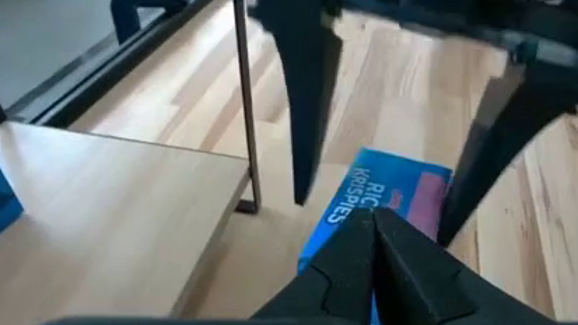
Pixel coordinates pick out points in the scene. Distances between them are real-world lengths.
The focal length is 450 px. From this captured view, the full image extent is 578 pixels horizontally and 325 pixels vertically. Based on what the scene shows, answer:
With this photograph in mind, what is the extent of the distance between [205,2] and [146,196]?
1.453 ft

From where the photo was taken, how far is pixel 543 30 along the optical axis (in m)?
0.152

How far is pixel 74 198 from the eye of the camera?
297 millimetres

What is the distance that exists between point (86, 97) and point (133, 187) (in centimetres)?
19.7

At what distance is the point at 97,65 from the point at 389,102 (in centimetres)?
30.7

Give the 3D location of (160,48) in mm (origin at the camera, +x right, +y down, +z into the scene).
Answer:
(-153, -137, 559)

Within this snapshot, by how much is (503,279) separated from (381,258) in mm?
242

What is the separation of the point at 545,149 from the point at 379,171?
0.275 metres

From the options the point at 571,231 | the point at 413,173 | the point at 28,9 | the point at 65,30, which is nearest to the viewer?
the point at 413,173

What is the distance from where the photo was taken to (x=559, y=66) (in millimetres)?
143

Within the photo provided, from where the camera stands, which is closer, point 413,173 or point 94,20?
point 413,173

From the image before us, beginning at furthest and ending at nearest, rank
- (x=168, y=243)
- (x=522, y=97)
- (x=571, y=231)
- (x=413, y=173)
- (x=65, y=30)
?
(x=65, y=30), (x=571, y=231), (x=168, y=243), (x=413, y=173), (x=522, y=97)

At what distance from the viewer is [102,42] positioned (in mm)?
2654

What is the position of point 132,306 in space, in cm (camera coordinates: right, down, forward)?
(-7.7, 7.1, 23.4)

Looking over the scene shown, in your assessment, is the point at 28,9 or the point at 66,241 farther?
the point at 28,9

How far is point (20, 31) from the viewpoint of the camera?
2793 millimetres

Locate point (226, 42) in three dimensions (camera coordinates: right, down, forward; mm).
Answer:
(-76, -148, 567)

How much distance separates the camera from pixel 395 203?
0.577ft

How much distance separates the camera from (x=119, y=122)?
439 mm

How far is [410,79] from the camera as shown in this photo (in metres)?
0.489

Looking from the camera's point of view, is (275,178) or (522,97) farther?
(275,178)

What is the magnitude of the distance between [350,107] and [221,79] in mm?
147

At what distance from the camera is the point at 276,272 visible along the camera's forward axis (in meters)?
0.301
